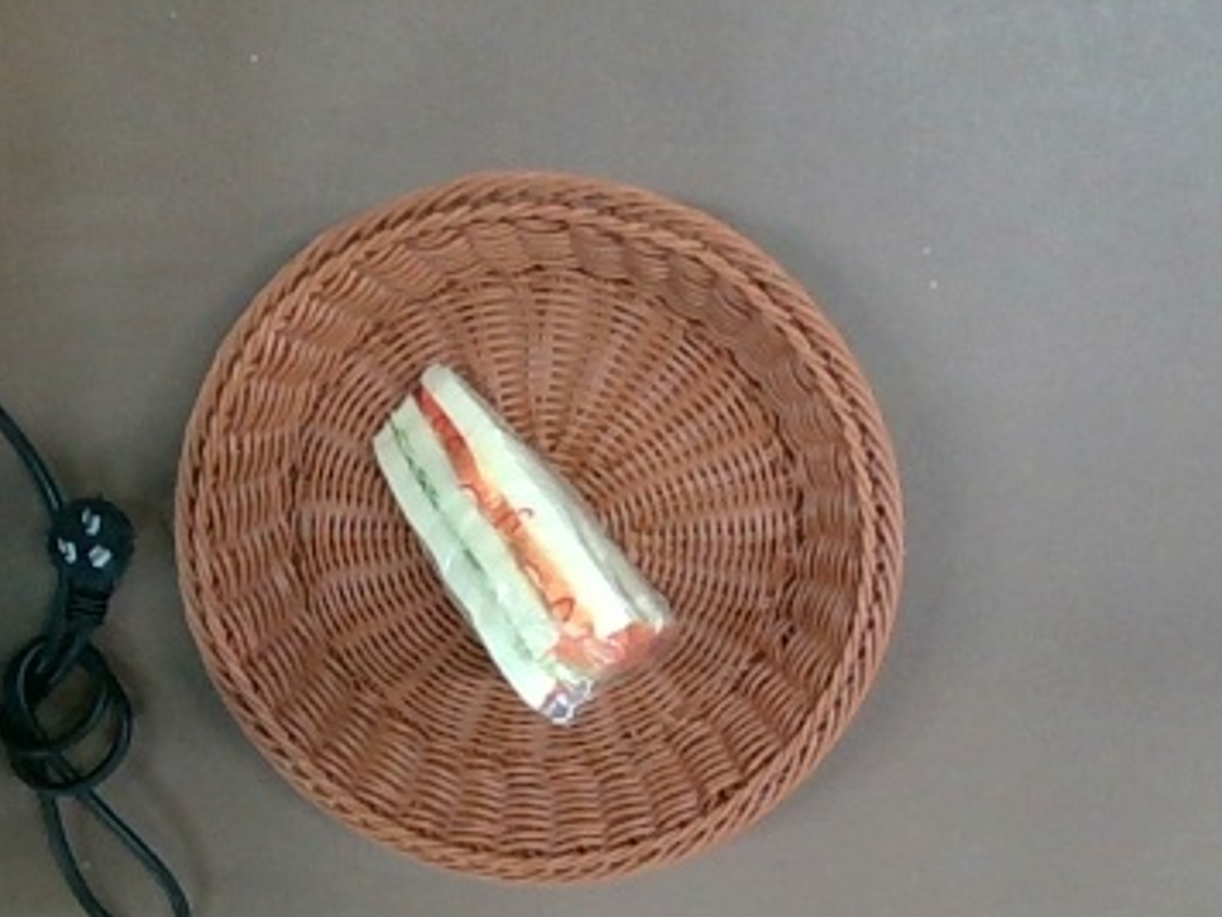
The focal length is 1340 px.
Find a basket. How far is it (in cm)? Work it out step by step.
Pixel: (787, 650)
Endpoints: (176, 528), (901, 528)
Apparent span = 901 - 176 = 725 px
Actual span ~ 29.1 cm
Distance = focal length * actual span / apparent span = 1340 * 29.1 / 725 = 53.8 cm
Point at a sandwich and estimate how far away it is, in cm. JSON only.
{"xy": [516, 544], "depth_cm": 49.5}
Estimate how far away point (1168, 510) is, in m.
0.576
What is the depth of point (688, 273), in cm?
51.4
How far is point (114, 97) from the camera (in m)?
0.546
